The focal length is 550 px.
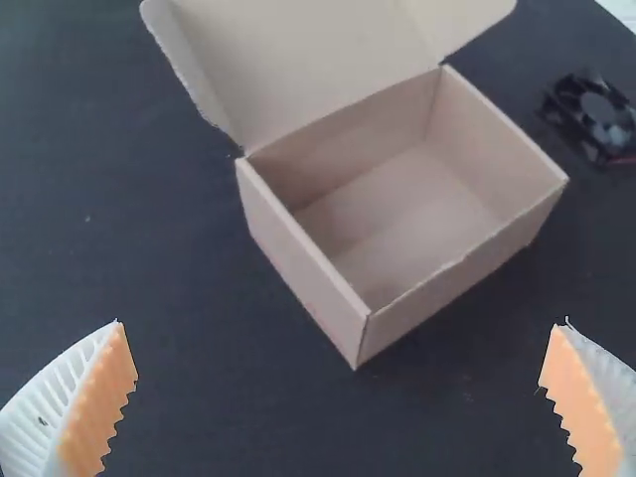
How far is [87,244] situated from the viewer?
383mm

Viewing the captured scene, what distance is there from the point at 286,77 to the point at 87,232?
198 mm

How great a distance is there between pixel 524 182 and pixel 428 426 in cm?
18.3

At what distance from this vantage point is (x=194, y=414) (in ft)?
1.08

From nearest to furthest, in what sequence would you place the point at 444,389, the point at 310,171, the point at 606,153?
1. the point at 444,389
2. the point at 310,171
3. the point at 606,153

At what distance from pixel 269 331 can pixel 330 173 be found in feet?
0.41

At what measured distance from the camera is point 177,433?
32.2 centimetres

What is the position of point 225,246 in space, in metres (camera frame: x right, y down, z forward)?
(-0.085, -0.001, 0.391)

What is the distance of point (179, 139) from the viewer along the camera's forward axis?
439 mm

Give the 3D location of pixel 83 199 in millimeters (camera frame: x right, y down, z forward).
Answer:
(-213, -40, 403)

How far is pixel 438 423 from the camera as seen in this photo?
0.34 metres

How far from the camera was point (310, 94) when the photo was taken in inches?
13.42

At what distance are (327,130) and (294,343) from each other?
14.3cm

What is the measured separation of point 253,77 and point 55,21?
39.8 centimetres

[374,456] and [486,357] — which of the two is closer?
[374,456]

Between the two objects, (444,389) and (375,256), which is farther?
(375,256)

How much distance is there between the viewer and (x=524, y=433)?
0.34 metres

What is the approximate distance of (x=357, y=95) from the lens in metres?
0.35

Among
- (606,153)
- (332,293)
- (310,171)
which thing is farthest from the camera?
(606,153)

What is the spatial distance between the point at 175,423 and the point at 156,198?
0.18 meters

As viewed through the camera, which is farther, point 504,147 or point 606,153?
point 606,153

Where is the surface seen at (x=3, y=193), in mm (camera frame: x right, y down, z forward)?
(-307, -50, 401)

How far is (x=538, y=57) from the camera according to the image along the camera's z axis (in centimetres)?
53.5
